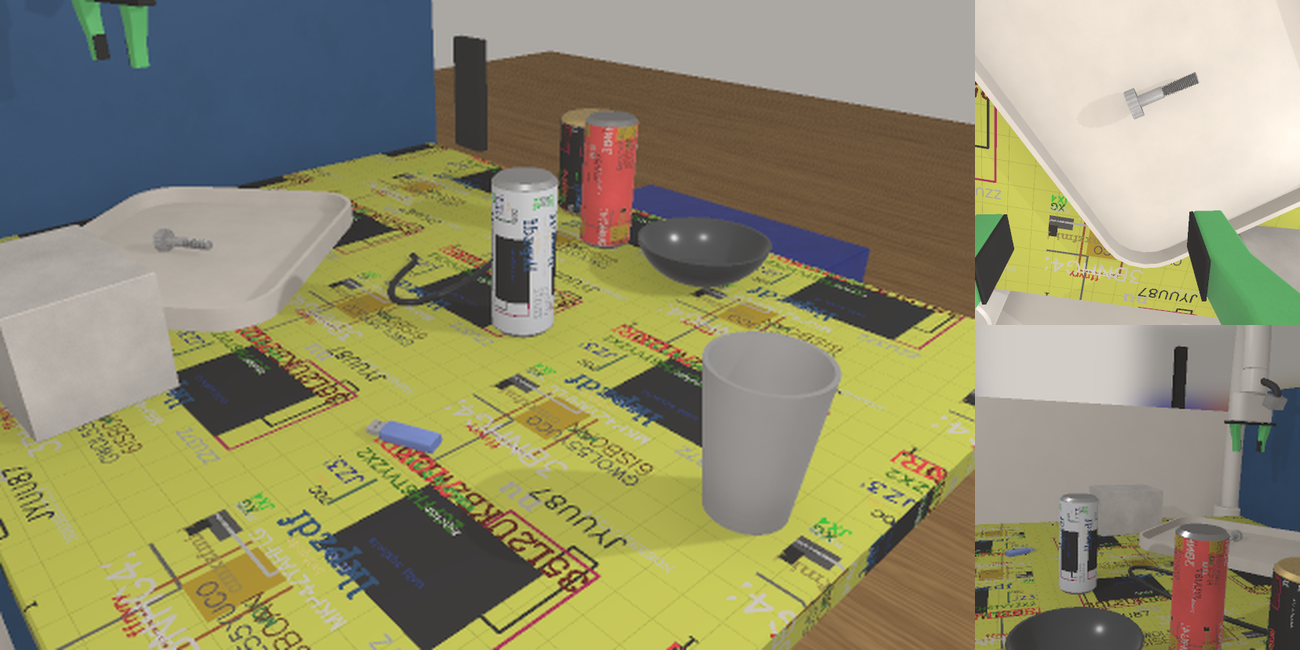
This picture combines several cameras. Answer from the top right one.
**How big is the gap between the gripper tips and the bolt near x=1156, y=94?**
17.6 centimeters.

